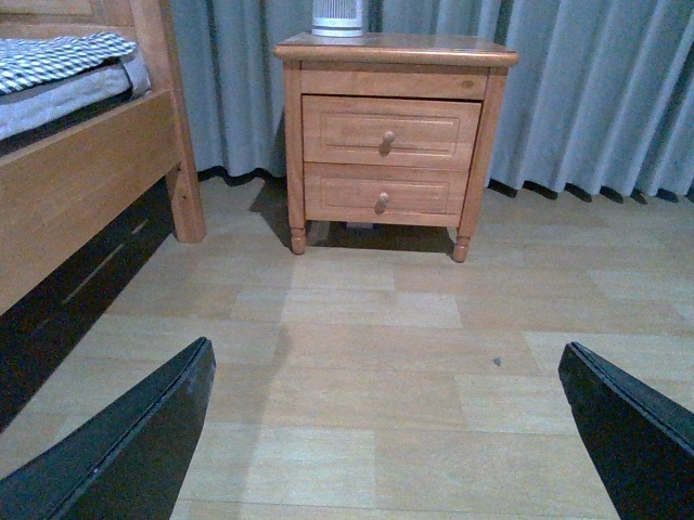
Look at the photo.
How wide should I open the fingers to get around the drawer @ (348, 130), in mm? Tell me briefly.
It's about 132 millimetres across.
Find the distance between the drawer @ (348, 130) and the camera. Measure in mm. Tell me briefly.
It's about 892 millimetres away.
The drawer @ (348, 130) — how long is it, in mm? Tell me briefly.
It's about 352 millimetres long.
